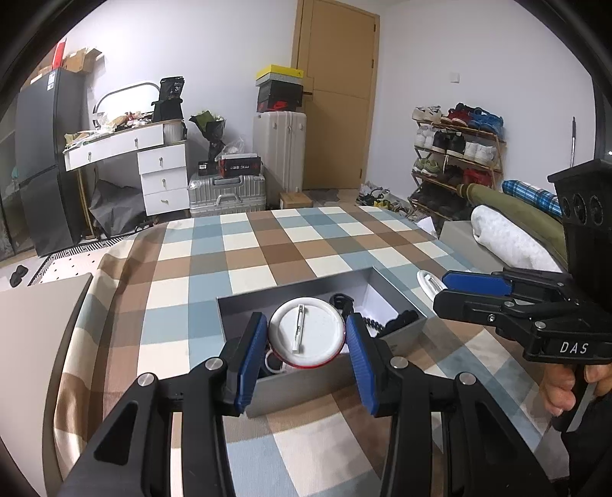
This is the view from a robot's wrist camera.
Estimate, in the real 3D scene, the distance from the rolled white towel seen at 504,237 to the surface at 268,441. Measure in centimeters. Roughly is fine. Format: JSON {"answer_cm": 47}
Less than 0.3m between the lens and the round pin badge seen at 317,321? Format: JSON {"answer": true}
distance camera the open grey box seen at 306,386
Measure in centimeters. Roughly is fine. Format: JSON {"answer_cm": 17}
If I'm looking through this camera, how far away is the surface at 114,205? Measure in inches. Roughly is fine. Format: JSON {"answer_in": 49}
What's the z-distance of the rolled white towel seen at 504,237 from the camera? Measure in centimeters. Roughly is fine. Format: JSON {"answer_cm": 32}
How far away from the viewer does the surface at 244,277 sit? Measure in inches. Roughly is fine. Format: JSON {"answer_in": 13}
